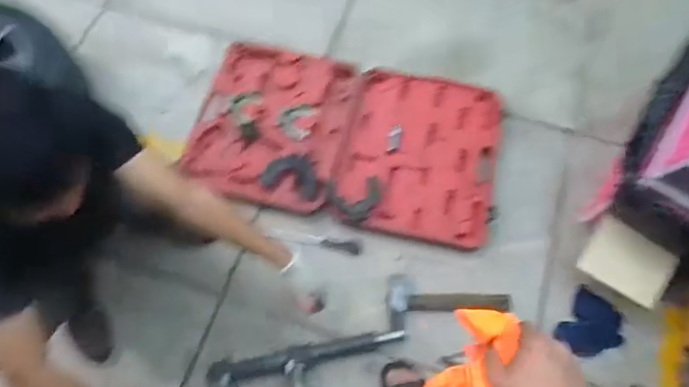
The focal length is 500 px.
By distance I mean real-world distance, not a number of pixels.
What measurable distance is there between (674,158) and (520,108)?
66.0 cm

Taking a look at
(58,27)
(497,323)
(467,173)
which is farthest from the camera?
(58,27)

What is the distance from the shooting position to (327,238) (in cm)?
144.8

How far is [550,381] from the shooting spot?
457 millimetres

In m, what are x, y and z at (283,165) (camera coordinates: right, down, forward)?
(-0.174, -0.078, 1.417)

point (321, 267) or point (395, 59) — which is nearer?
point (321, 267)

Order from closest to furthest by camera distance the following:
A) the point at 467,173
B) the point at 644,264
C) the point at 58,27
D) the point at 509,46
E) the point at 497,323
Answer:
the point at 497,323, the point at 644,264, the point at 467,173, the point at 509,46, the point at 58,27

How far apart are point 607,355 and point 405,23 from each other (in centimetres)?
123.4

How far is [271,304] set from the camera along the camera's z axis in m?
1.398

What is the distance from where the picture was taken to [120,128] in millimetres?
919

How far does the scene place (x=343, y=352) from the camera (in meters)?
1.283

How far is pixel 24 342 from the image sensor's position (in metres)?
0.936

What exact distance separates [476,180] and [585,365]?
0.600m

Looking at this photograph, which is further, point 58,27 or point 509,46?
point 58,27

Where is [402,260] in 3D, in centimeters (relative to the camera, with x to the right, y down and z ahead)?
(17.0, 19.7, 146.3)

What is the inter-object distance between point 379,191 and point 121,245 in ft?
2.407

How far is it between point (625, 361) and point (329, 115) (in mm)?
1079

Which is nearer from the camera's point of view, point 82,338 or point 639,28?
point 82,338

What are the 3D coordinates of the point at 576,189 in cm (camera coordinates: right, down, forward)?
(78.7, -1.2, 169.5)

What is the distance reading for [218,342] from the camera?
4.323ft

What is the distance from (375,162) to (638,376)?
2.951ft

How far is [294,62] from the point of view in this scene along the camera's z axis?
5.355 feet

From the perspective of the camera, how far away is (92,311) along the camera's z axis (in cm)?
132.5
